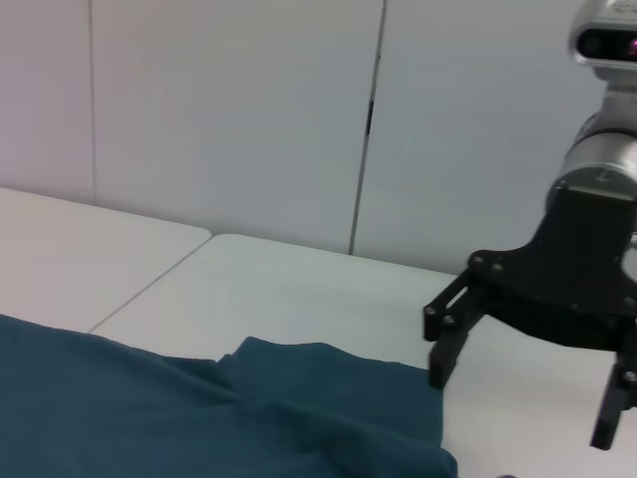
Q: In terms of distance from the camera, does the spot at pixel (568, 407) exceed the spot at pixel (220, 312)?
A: no
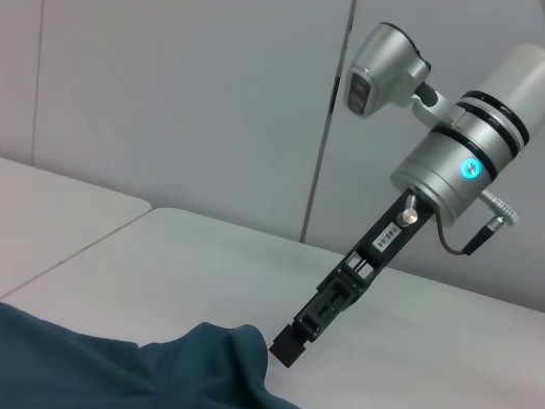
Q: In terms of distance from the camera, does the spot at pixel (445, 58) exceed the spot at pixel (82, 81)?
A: no
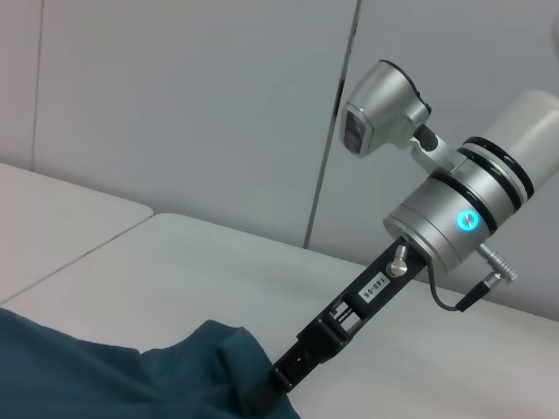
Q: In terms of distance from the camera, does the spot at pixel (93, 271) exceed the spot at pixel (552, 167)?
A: yes
